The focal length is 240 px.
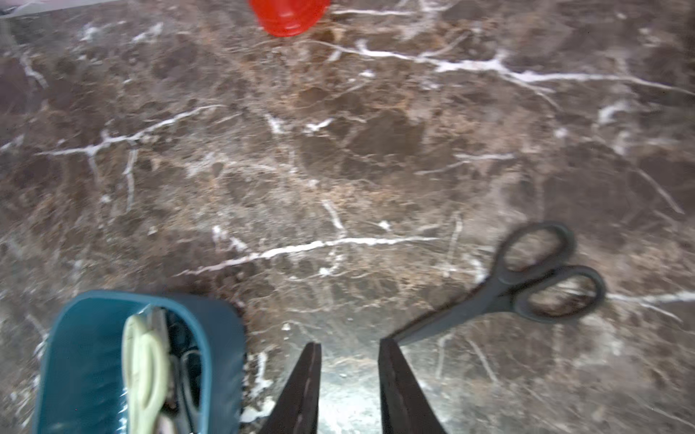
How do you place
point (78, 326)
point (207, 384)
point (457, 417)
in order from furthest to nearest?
point (78, 326) > point (457, 417) > point (207, 384)

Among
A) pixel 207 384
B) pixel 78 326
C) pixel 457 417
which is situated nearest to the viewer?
pixel 207 384

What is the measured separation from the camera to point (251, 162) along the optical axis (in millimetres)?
262

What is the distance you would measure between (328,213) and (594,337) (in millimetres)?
232

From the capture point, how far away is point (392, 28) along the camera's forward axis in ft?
0.809

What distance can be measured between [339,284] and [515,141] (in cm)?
19.6

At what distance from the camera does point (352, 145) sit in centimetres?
24.1

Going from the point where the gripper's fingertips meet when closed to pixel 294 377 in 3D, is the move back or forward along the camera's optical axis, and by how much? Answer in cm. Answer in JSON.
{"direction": "back", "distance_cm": 1.9}

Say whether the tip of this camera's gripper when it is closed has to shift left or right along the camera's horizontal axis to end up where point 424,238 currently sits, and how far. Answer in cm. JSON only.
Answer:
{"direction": "right", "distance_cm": 7.1}

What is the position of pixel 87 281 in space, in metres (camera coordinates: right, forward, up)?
(-0.307, 0.290, -0.072)

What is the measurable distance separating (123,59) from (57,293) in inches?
11.26

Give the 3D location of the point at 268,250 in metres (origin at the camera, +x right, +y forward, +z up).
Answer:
(-0.077, 0.247, -0.032)

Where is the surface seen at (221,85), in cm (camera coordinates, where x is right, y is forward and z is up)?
(-14.2, 28.1, 14.1)

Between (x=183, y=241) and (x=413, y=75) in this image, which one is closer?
(x=413, y=75)

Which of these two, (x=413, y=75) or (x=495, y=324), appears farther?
(x=413, y=75)

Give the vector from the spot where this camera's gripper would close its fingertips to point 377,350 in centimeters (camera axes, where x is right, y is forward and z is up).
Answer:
(2.8, 12.1, -6.0)

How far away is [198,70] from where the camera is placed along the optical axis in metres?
0.290

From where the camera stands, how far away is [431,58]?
23.5 cm

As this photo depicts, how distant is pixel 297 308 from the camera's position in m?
0.234

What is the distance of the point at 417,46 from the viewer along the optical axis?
0.785 ft

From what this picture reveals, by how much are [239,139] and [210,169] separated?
0.046 metres

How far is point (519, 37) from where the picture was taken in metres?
0.221

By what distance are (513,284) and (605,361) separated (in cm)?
8.3

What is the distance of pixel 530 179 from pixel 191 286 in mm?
341

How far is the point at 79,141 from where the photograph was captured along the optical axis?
316 millimetres

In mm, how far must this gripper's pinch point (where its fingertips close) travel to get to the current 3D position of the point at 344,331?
137
